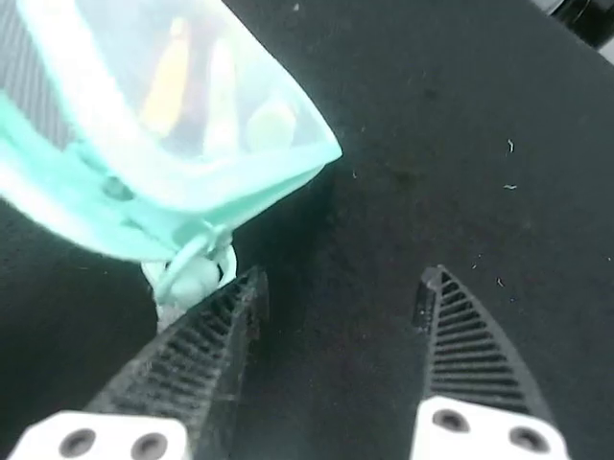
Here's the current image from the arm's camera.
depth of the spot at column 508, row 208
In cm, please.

Its depth is about 28.6cm.

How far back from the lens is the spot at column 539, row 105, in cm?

Close to 33.7cm.

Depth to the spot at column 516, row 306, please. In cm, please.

The spot at column 516, row 306 sits about 25.6cm away.

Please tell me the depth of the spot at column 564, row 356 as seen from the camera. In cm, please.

About 25.0cm.

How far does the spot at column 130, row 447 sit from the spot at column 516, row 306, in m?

Somewhere around 0.241m.

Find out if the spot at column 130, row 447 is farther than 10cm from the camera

Nope

